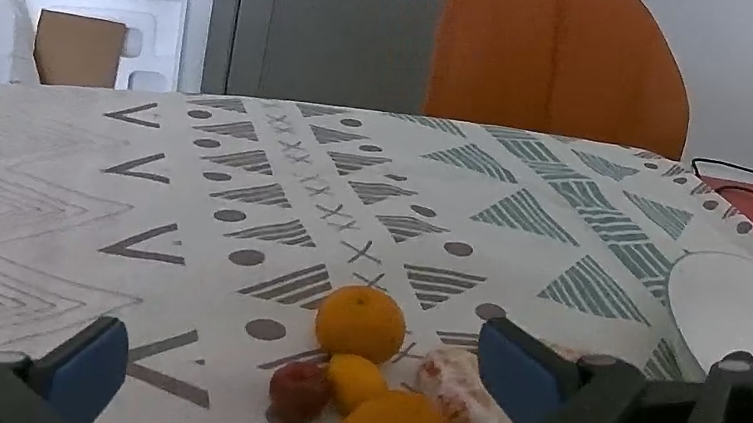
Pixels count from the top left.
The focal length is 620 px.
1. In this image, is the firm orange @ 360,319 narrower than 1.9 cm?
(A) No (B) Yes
(A) No
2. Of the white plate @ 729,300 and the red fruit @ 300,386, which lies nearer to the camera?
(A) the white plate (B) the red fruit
(B) the red fruit
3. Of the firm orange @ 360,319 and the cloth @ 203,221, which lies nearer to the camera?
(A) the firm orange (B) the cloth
(A) the firm orange
